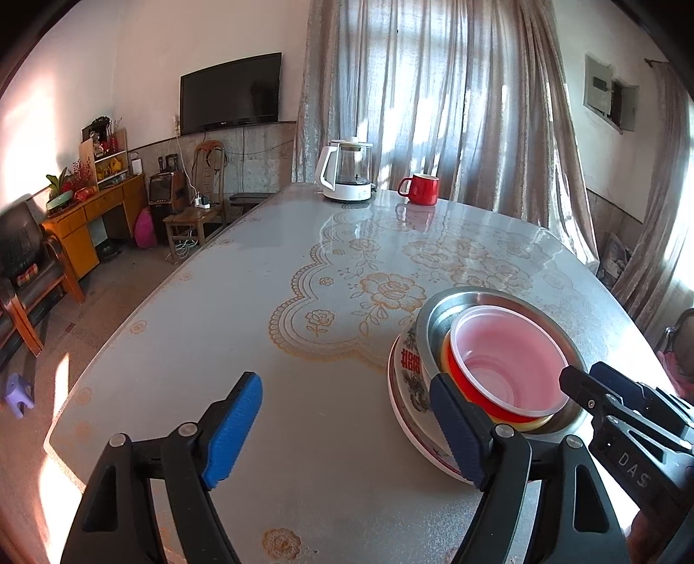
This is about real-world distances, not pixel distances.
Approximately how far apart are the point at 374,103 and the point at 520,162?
107.4cm

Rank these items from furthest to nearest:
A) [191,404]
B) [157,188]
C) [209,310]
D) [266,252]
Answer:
[157,188] > [266,252] > [209,310] > [191,404]

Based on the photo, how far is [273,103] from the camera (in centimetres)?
155.7

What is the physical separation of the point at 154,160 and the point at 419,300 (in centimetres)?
289.1

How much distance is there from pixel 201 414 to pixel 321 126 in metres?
1.966

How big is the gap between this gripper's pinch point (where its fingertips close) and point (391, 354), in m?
0.107

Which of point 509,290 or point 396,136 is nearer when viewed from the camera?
point 509,290

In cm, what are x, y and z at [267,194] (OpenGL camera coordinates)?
(-62.5, 87.4, -195.5)

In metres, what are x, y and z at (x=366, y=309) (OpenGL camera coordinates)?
(0.026, -0.009, -0.324)

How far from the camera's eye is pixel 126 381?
0.658ft

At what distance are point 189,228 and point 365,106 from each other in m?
1.704

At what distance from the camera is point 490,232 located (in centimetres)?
61.4

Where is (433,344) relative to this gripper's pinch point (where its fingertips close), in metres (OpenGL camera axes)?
(0.067, 0.004, -0.061)

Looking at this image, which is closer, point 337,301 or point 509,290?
point 337,301

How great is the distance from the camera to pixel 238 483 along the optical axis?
152 mm

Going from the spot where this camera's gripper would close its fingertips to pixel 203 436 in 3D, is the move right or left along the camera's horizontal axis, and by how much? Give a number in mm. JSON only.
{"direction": "left", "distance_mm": 43}

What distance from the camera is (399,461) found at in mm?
178

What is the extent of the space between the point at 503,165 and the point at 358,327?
181.5 centimetres

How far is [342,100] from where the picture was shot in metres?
1.471

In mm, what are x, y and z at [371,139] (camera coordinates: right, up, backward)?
(180, 1141, -1605)

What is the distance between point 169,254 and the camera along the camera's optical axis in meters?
2.014

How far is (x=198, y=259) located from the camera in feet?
1.316

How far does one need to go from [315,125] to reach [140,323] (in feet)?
6.094

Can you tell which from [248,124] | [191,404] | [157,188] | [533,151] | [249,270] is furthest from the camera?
[157,188]

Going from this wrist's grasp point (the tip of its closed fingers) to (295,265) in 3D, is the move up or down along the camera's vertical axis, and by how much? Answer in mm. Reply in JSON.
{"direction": "up", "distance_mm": 92}

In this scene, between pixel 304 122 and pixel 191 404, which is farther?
pixel 304 122

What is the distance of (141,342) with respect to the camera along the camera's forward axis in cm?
24.4
